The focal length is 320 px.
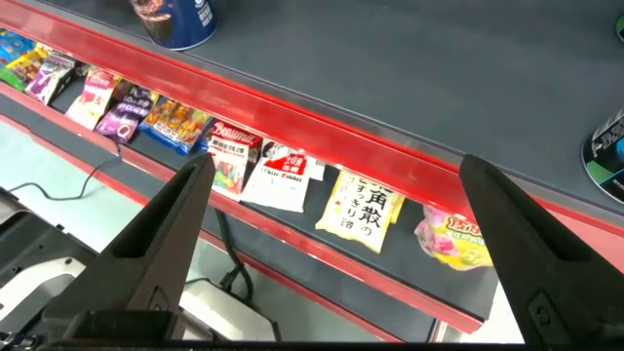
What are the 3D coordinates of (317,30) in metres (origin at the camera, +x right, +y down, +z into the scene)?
(0.010, -0.132, 0.289)

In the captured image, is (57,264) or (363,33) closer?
(363,33)

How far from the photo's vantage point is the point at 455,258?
0.56 meters

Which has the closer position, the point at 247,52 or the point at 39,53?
the point at 247,52

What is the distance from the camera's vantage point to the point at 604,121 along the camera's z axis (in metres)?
0.20

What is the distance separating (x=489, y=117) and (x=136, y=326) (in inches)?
9.72

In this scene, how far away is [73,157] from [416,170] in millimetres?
1508

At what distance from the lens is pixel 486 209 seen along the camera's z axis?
10.8cm

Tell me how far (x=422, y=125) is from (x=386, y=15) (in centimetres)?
13.2

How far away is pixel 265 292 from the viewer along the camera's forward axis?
1065mm

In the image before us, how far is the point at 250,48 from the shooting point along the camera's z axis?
0.923 feet

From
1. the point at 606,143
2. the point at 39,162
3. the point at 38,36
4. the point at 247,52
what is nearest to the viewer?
the point at 606,143

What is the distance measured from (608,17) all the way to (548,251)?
31.9 centimetres

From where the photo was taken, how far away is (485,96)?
0.24 m

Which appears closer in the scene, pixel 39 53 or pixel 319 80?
pixel 319 80

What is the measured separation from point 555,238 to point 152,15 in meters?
0.29

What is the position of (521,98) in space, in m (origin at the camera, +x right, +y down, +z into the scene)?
(0.162, -0.058, 0.236)

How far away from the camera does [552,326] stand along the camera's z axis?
0.08 metres

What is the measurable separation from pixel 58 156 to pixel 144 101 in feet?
3.13

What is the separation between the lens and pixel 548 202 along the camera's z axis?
0.20 m

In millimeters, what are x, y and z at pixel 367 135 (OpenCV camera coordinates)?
(45, -31, 237)

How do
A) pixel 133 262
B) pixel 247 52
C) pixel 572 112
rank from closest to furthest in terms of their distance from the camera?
pixel 133 262, pixel 572 112, pixel 247 52

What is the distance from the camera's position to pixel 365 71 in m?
0.26
